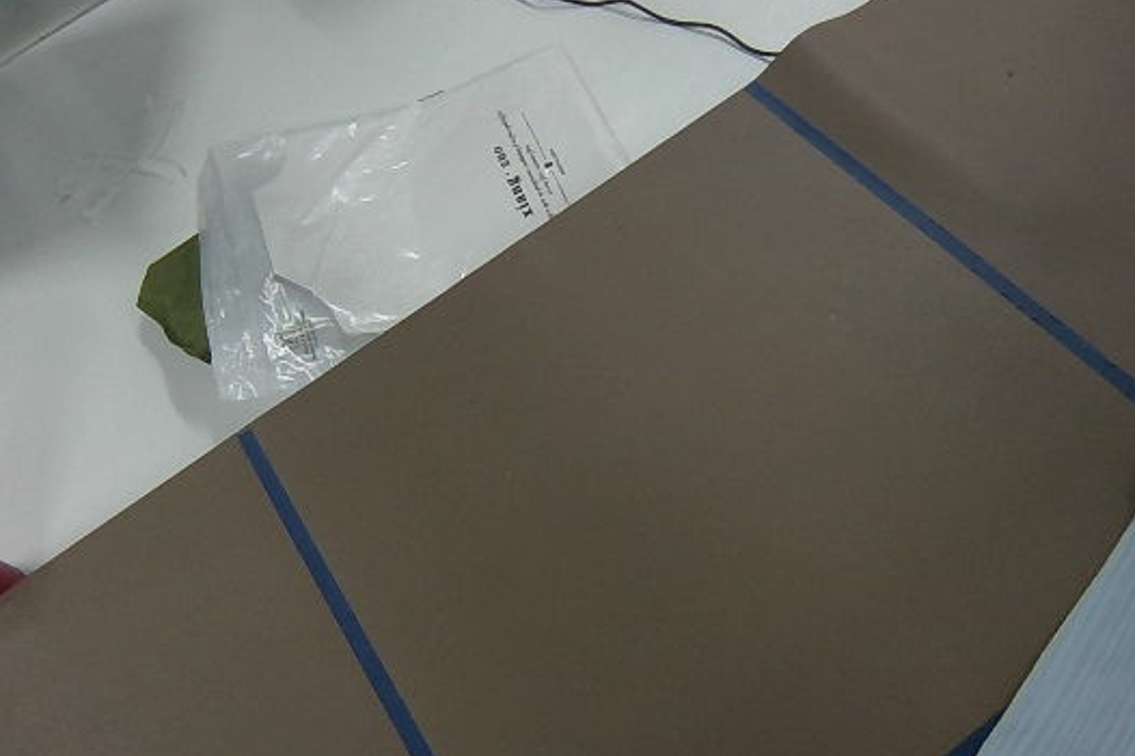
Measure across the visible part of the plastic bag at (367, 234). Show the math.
Physical size ≈ 34.0 cm
Opposite edges: (204, 283), (622, 160)
Apparent size = √((622 − 204)² + (283 − 160)²) = 436 px
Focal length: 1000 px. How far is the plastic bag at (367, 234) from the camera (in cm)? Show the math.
Distance from the camera = focal length × physical size / apparent size = 1000 × 34.0 / 436 = 78.0 cm
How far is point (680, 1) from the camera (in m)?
0.89
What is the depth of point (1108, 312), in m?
0.55
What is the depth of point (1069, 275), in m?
0.56
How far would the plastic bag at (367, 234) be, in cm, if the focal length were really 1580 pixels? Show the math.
Distance from the camera = focal length × physical size / apparent size = 1580 × 34.0 / 436 = 123.2 cm
